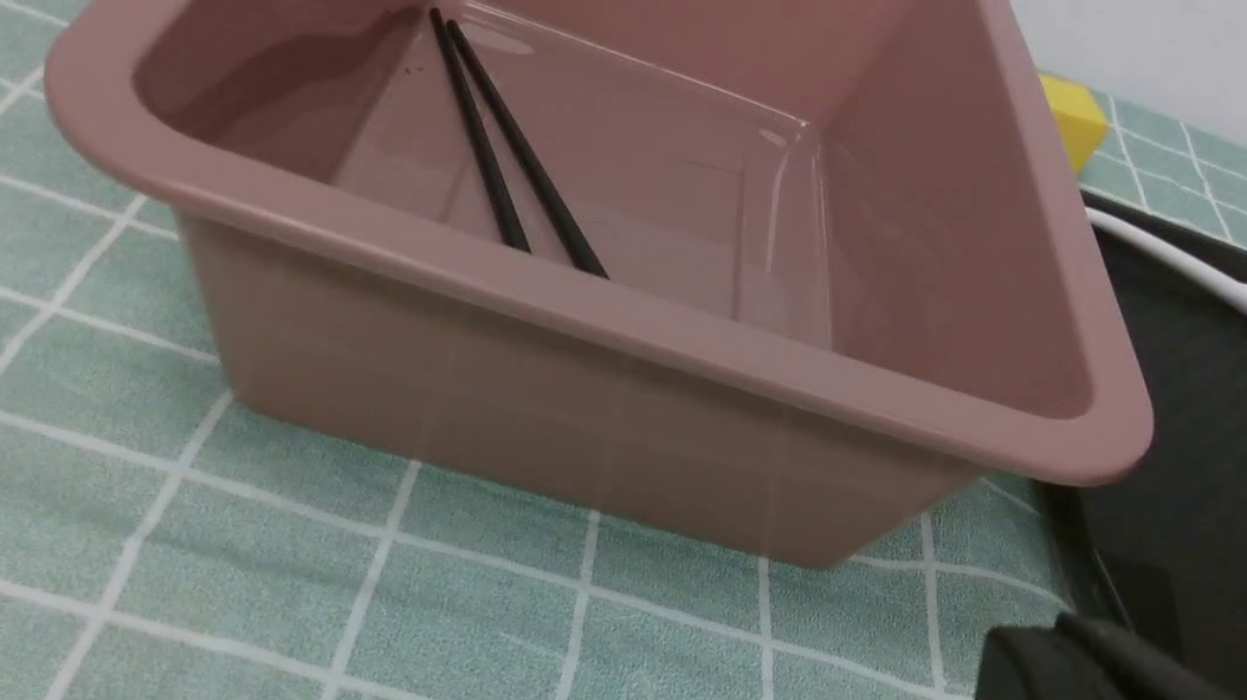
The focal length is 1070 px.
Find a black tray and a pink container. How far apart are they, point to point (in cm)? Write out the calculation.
Black tray: pixel (1201, 551), depth ≈ 36.0 cm
Pink container: pixel (853, 368), depth ≈ 21.9 cm
Offset across the image ≈ 15.4 cm
Depth offset = 36.0 − 21.9 = 14.1 cm
Distance = √(offset across the image² + depth offset²) = √(15.4² + 14.1²) = 20.9 cm
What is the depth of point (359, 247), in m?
0.194
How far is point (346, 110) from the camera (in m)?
0.350
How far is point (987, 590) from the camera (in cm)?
32.8
